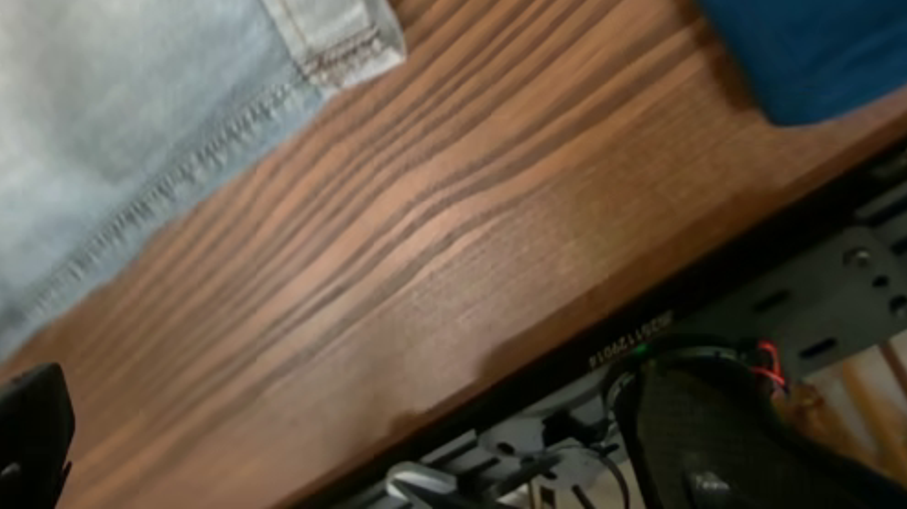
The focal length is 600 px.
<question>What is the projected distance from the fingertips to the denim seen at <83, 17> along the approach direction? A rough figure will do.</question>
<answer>16 cm</answer>
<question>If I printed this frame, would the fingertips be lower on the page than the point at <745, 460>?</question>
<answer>no</answer>
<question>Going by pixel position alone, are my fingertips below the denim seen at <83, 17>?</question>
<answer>yes</answer>
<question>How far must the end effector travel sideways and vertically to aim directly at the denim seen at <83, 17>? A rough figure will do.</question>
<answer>11 cm left; 3 cm up</answer>
